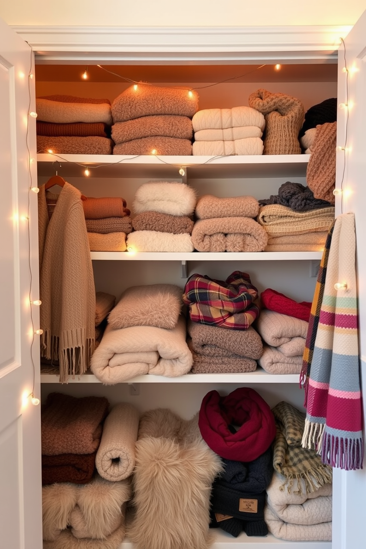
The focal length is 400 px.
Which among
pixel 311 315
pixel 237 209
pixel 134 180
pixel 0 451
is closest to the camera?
pixel 0 451

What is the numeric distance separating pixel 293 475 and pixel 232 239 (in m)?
0.88

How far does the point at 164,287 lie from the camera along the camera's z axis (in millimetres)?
1706

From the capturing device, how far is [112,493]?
56.0 inches

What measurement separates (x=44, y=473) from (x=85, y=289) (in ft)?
2.29

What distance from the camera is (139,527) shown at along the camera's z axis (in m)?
1.44

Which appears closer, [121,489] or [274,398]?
[121,489]

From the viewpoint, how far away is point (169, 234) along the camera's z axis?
1.50 metres

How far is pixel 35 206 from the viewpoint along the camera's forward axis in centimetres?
125

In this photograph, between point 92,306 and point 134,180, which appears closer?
point 92,306

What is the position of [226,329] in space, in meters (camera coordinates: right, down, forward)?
(0.16, 0.20, 1.48)

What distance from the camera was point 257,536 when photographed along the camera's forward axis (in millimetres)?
1500

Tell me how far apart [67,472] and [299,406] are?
104 centimetres

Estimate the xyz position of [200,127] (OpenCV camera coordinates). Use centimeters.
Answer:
(7, -54, 149)

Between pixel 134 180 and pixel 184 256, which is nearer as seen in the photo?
pixel 184 256

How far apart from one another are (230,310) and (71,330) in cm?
56

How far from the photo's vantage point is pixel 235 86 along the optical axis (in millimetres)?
1767

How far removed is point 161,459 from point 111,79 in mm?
1556

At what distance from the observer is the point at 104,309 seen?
1.59 m

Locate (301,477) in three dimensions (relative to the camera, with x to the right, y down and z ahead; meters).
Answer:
(0.43, 0.73, 1.46)

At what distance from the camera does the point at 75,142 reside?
149 centimetres

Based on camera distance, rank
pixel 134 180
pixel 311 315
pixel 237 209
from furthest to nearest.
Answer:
pixel 134 180
pixel 237 209
pixel 311 315

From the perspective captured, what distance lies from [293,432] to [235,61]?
1.33 m
